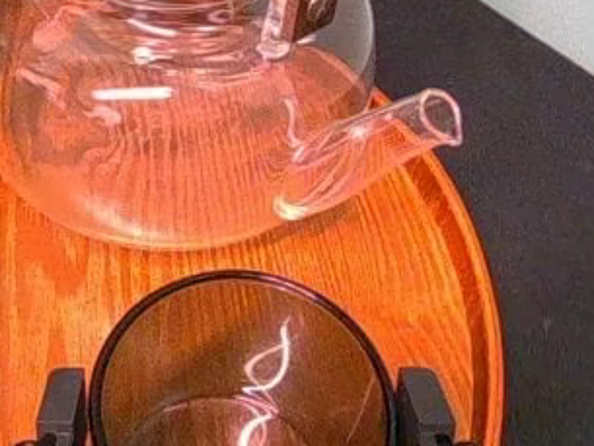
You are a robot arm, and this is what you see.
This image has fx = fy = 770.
> In the actual world, the surface at [291, 164] is how far from the surface at [90, 230]?
0.071 meters
> In the actual world, the surface at [341, 102] is how far from the surface at [234, 74]?
0.038 meters
> In the actual world, the surface at [12, 20] is how far from the surface at [271, 162]?
0.094 meters
> does the surface at [291, 164] exceed 0.1 meters in distance from the camera
yes
> Depth reading at the surface at [271, 162]?
0.234 meters
> How far from the camera would you say the surface at [341, 102] is?
0.240 meters
> Can you tell how far the surface at [90, 230] is from the camera?
0.249 meters
